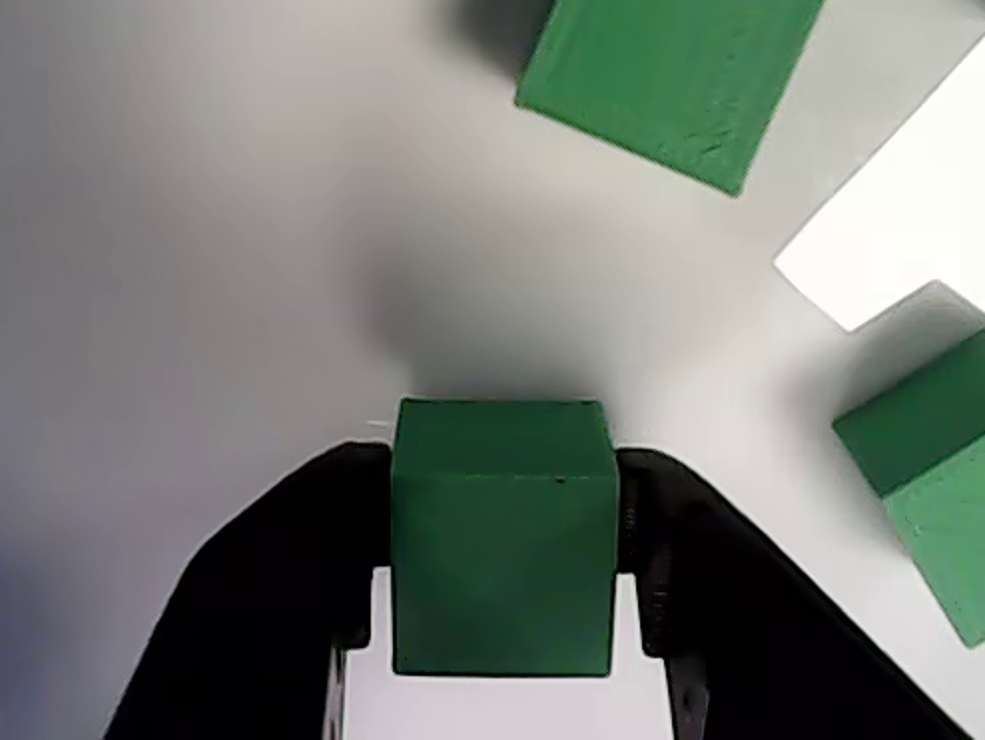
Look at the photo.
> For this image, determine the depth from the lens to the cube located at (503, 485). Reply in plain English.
Around 97 mm.
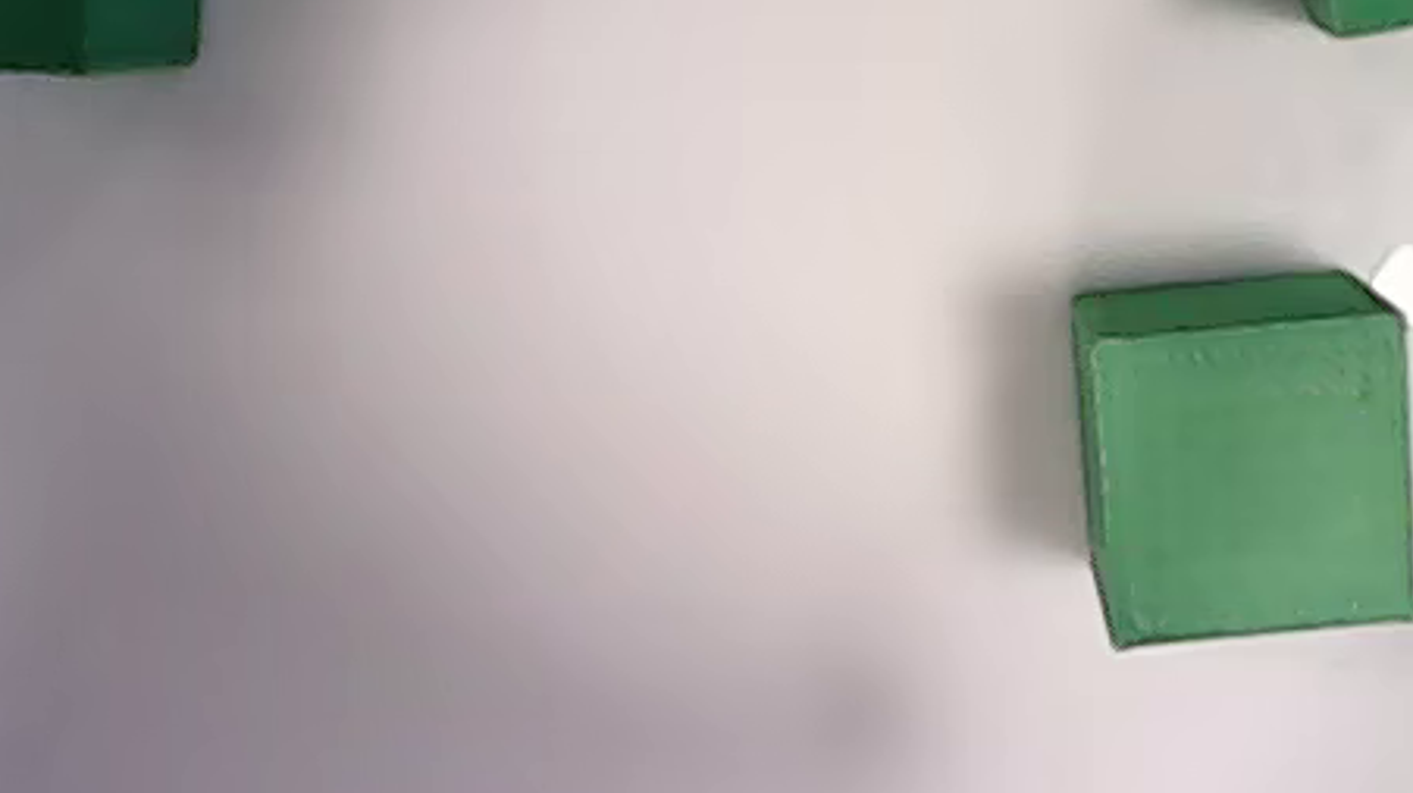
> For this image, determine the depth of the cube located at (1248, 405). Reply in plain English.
Around 116 mm.
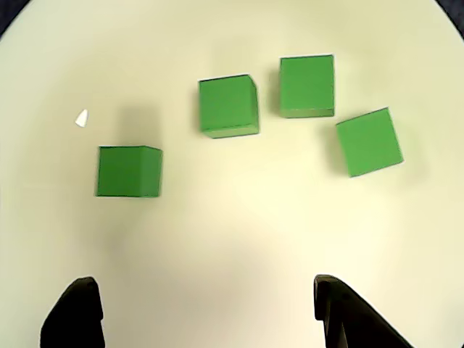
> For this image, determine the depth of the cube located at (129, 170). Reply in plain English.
Around 168 mm.
